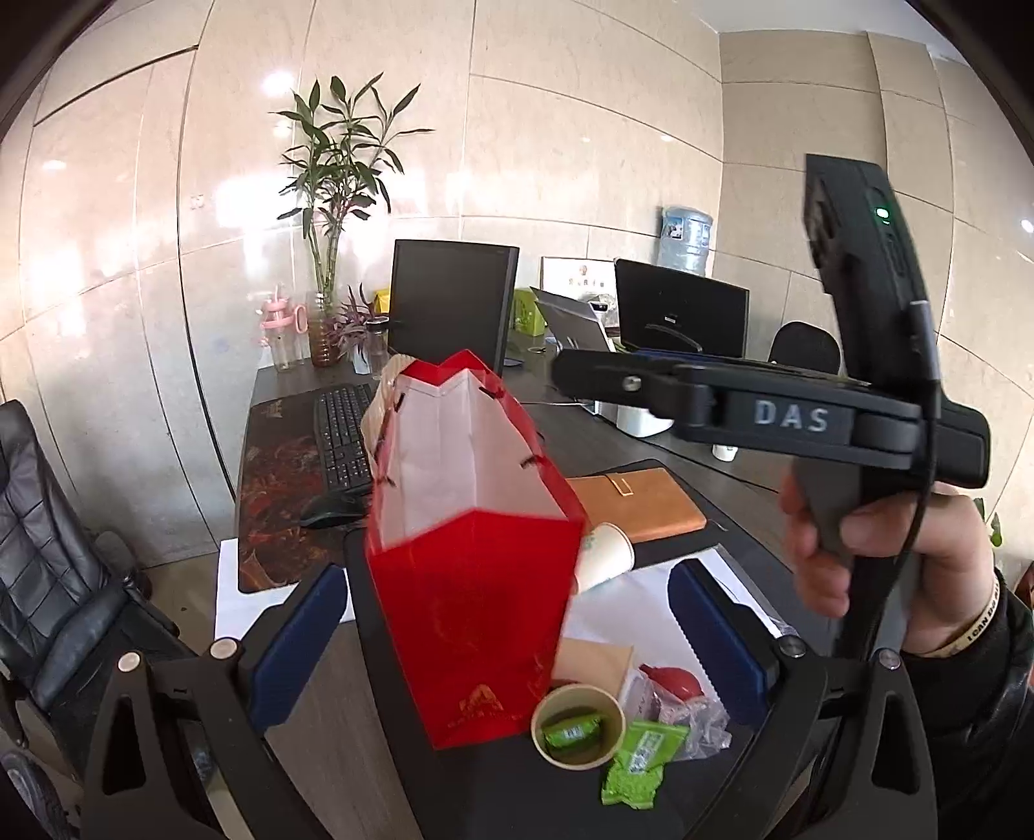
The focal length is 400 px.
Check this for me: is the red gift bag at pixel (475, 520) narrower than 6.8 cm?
no
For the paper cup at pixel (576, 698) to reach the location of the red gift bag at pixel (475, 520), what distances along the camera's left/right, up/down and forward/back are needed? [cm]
7.1 cm left, then 17.9 cm up, then 11.0 cm back
